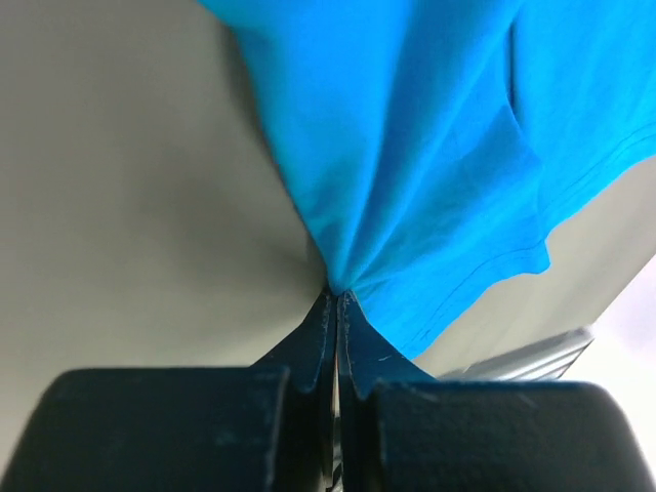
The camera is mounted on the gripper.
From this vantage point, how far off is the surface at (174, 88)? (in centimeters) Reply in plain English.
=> The camera sees the surface at (174, 88) at a depth of 8.0cm.
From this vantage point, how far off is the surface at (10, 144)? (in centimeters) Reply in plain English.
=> The camera sees the surface at (10, 144) at a depth of 7.1cm.
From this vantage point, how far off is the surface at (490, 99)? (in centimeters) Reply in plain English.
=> The camera sees the surface at (490, 99) at a depth of 13.4cm.
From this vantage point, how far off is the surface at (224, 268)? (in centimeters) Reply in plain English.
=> The camera sees the surface at (224, 268) at a depth of 11.6cm.
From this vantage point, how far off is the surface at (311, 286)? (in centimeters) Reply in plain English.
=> The camera sees the surface at (311, 286) at a depth of 14.2cm.
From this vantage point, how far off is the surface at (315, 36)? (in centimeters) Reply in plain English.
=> The camera sees the surface at (315, 36) at a depth of 8.6cm.
